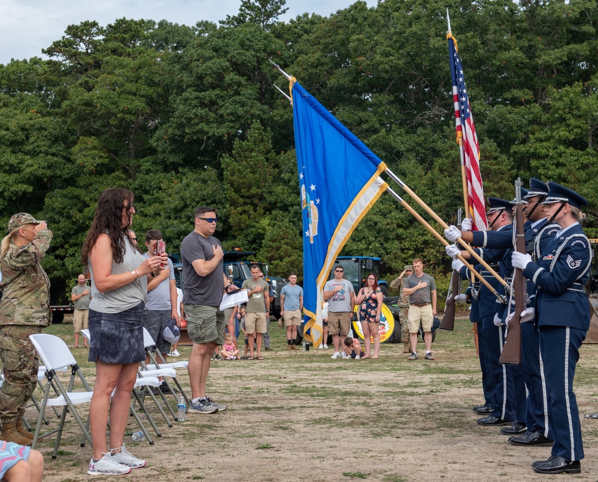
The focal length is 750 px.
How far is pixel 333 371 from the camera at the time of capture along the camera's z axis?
12484mm

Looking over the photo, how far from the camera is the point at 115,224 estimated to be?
18.0 feet

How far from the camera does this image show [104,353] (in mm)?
5402

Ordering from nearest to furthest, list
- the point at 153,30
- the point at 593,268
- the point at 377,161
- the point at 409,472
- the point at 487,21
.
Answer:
the point at 409,472
the point at 377,161
the point at 593,268
the point at 487,21
the point at 153,30

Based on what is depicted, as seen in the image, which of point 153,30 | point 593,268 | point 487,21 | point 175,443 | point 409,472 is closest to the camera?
point 409,472

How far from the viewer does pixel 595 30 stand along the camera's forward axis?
36031mm

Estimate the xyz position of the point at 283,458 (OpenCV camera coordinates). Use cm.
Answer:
(-12, 167, 582)

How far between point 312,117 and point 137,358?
162 inches

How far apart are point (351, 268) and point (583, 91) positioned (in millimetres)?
17783

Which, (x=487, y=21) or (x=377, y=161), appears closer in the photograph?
(x=377, y=161)

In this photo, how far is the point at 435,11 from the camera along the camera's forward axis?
36781 millimetres

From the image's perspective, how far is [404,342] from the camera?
1630cm

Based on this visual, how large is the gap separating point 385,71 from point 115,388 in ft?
112

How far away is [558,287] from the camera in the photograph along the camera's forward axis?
543cm

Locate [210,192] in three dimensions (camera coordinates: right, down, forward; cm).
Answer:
(-431, -235, 3675)

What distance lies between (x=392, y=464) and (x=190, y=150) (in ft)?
121

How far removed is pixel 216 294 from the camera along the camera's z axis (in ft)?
26.6

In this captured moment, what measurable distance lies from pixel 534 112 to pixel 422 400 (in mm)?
28795

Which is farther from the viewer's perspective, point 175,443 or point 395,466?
point 175,443

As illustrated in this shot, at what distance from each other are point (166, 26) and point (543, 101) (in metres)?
23.6

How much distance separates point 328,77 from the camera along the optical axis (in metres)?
40.1

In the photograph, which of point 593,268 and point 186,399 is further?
point 593,268

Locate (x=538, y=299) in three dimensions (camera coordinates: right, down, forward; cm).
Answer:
(182, 44, 574)
